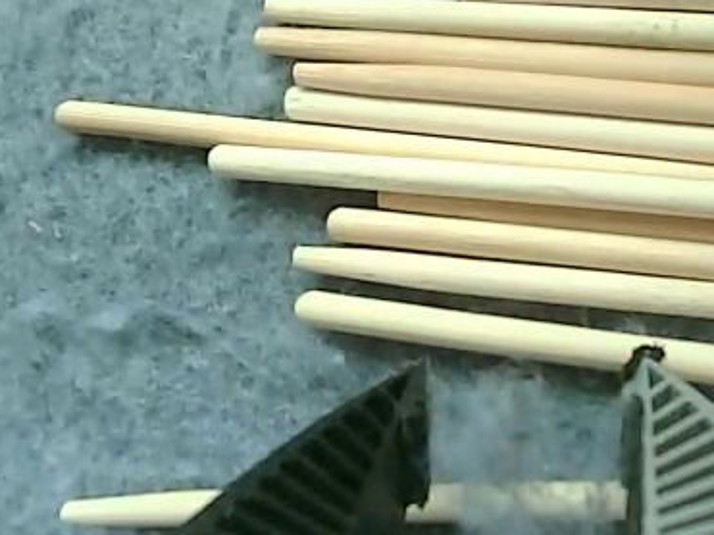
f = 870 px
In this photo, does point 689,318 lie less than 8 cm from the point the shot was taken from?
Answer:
no
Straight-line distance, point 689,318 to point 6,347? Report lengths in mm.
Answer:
Estimated: 118 mm.
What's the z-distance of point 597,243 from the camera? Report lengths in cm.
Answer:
It's roughly 13.0 cm from the lens.
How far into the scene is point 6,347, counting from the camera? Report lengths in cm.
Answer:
The depth is 16.4 cm.
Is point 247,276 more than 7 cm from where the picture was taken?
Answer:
yes
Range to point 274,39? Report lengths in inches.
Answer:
5.9 in.
